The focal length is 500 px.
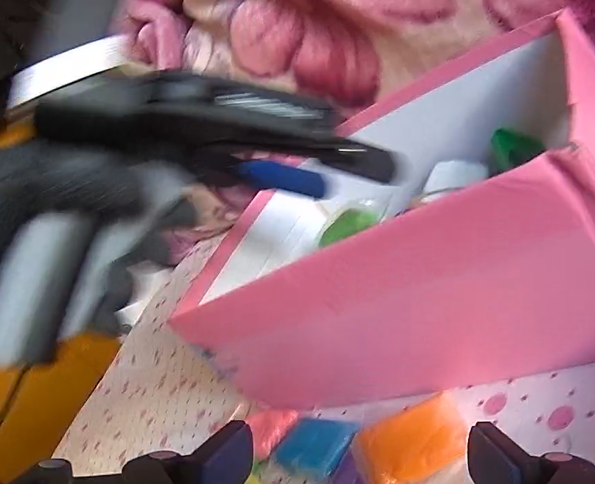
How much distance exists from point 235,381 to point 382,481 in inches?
6.30

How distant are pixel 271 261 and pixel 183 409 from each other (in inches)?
7.47

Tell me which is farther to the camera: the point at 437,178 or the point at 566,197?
the point at 437,178

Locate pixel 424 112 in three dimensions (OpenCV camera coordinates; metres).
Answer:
(0.095, -0.103, 0.378)

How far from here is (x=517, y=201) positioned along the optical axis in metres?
0.170

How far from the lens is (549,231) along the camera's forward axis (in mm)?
171

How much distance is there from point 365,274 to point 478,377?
0.273ft

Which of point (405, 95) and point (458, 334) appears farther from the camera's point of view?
point (405, 95)

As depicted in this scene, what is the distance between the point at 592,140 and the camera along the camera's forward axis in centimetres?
16.4

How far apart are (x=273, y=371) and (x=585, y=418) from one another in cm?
19.5

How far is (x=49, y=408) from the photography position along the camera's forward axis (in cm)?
114.8

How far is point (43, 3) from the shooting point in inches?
50.21

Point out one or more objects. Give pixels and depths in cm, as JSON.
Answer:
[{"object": "box", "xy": [424, 291], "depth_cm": 21.7}]

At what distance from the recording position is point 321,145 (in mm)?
230

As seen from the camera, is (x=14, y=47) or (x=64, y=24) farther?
(x=14, y=47)

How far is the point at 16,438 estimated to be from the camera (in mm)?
1058

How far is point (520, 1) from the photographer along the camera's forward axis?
378 millimetres

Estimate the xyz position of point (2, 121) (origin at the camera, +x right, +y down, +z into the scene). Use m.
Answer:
(-0.834, -0.361, 1.233)
